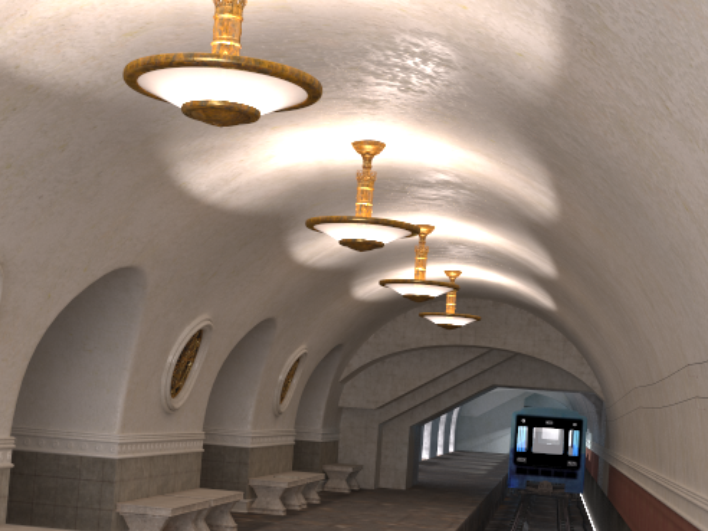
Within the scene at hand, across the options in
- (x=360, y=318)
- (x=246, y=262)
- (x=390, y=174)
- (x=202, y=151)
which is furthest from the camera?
(x=360, y=318)

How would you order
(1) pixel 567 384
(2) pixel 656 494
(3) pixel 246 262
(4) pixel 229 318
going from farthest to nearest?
(1) pixel 567 384, (4) pixel 229 318, (3) pixel 246 262, (2) pixel 656 494

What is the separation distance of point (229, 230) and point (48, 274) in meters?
3.16

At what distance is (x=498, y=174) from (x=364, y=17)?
3869 millimetres

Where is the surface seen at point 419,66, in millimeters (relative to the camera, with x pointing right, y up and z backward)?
(423, 1290, -8414)

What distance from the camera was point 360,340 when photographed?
25018mm

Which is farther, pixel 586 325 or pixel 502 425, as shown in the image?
pixel 502 425

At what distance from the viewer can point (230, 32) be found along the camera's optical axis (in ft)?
21.1

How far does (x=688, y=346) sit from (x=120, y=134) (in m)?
4.35

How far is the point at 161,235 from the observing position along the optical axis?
38.9 ft

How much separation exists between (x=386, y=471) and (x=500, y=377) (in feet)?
10.5

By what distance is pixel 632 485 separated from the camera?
17964mm

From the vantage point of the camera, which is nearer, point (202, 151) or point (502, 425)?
point (202, 151)

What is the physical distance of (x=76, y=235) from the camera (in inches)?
405

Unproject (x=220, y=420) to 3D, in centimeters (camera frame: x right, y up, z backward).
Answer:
(-202, -236, -1919)

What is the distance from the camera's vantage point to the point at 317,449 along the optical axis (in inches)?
982

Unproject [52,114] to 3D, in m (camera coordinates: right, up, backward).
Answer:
(-1.98, 0.99, -8.34)

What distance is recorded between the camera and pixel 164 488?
48.9 feet

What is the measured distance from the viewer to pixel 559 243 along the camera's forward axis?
42.9 ft

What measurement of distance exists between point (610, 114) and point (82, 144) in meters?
4.01

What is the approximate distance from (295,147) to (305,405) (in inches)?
564

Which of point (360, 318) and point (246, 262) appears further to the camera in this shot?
point (360, 318)

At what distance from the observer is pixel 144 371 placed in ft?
44.9
